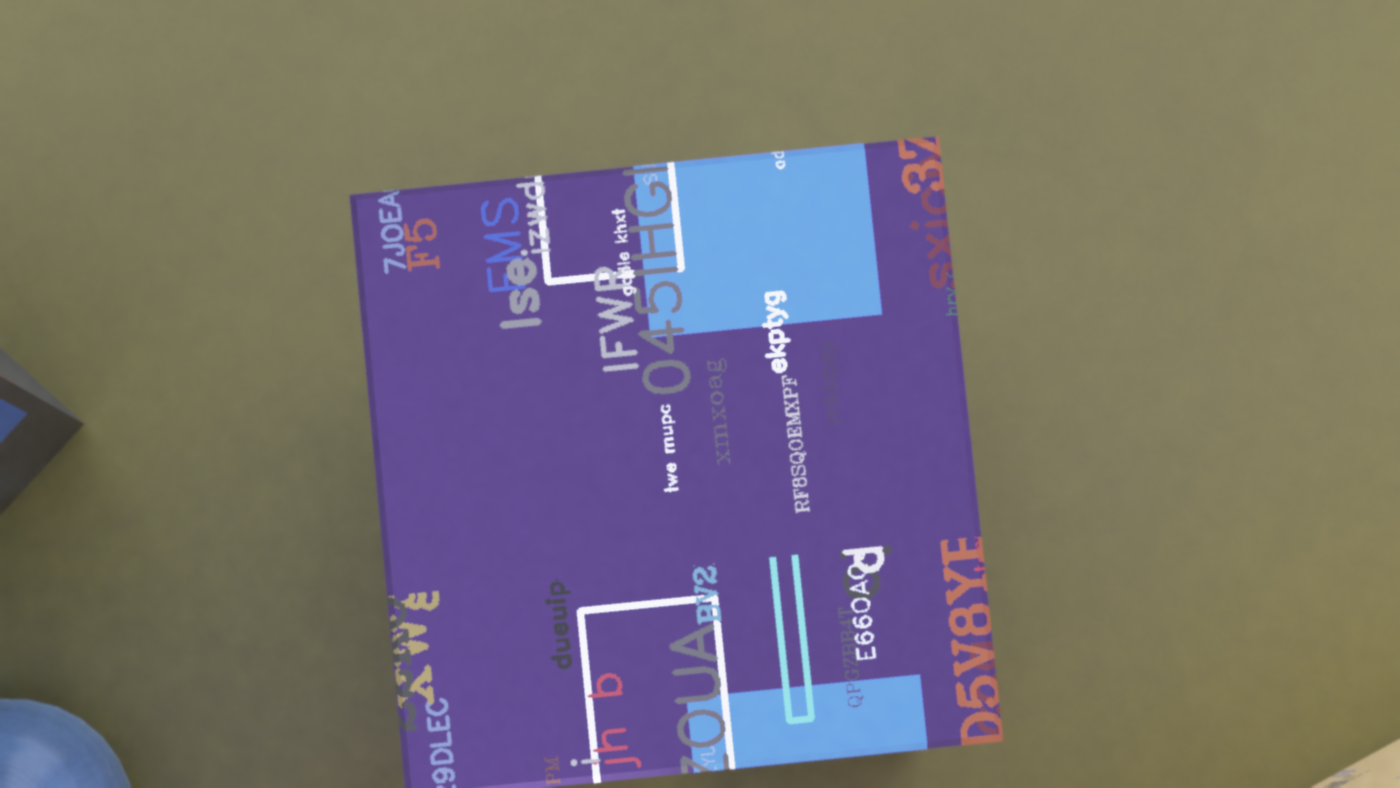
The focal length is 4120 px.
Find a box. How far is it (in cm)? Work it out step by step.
Pixel: (674, 468)
Opposite edges: (644, 165), (704, 770)
Size in the image = √((704 − 644)² + (770 − 165)²) = 608 px
Actual size ≈ 7.1 cm
Distance = focal length × actual size ÷ size in the image = 4120 × 7.1 ÷ 608 = 48.1 cm
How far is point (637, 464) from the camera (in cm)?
47.8
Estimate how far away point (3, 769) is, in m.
0.619
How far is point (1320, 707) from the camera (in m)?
0.657
